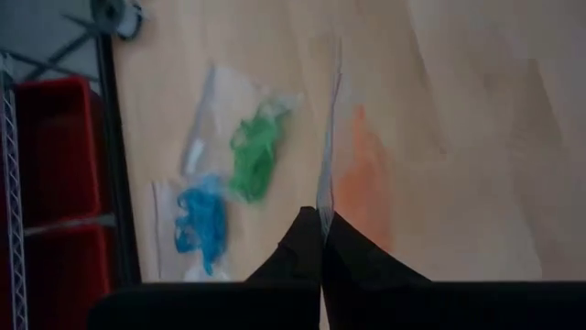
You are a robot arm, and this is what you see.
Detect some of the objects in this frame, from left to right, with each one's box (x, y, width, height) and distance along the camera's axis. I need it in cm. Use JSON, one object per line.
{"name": "metal wire rack", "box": [0, 54, 28, 276], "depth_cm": 87.2}
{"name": "red plastic bin", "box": [15, 77, 94, 150], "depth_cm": 119.1}
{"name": "red plastic bin", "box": [25, 226, 87, 104], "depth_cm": 110.2}
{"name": "blue plastic object", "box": [175, 174, 51, 101], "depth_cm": 39.9}
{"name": "green plastic object", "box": [229, 99, 60, 105], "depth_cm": 36.3}
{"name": "orange plastic object", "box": [334, 105, 58, 146], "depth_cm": 32.5}

